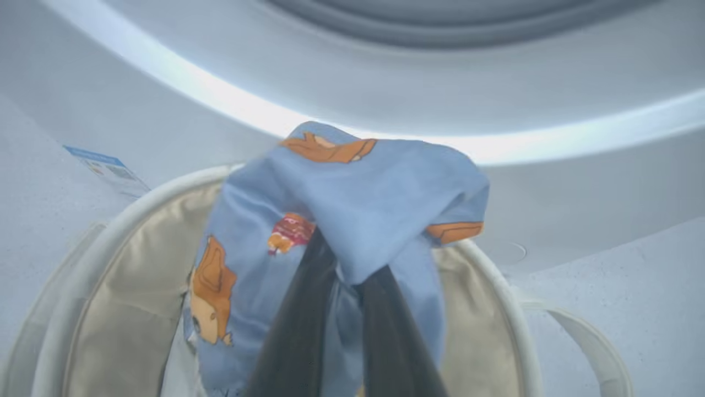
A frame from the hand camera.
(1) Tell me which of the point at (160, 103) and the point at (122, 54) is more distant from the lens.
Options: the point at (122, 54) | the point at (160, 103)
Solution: the point at (160, 103)
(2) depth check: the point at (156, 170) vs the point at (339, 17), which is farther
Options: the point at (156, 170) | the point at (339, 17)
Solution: the point at (156, 170)
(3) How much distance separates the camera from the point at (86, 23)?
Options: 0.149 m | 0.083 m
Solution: 0.149 m
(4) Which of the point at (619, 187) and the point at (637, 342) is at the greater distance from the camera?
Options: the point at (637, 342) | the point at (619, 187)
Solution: the point at (637, 342)
